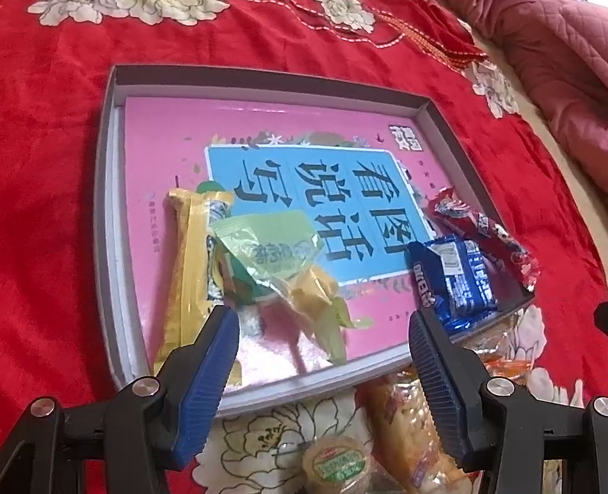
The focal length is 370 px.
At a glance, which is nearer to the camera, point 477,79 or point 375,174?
point 375,174

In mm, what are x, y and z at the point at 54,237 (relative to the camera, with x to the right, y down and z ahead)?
(-141, -2, 176)

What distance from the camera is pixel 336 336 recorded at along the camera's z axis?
190 millimetres

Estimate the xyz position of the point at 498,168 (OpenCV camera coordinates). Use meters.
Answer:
(0.230, -0.090, 0.391)

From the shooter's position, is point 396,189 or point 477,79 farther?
point 477,79

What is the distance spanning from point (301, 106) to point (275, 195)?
0.333 ft

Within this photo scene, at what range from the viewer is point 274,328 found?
8.19 inches

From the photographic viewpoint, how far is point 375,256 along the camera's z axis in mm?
260

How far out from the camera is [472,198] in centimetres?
31.8

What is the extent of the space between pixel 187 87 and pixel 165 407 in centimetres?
24.0

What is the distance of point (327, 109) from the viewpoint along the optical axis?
0.315 metres

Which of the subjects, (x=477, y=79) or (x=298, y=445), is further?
(x=477, y=79)

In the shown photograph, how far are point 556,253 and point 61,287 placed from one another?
480 millimetres

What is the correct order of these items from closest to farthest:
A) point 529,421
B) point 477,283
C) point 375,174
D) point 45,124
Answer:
point 529,421
point 45,124
point 477,283
point 375,174

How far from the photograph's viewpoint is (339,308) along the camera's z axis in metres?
0.203

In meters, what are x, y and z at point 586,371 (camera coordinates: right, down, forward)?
(0.301, 0.144, 0.303)

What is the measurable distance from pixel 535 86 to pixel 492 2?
0.663ft

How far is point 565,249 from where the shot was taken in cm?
40.5

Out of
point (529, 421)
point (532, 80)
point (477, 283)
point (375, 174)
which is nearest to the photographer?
point (529, 421)

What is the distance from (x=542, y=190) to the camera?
416 millimetres

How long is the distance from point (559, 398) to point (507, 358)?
0.074m

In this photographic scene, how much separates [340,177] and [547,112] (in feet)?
1.878

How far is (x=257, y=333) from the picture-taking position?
0.665 ft
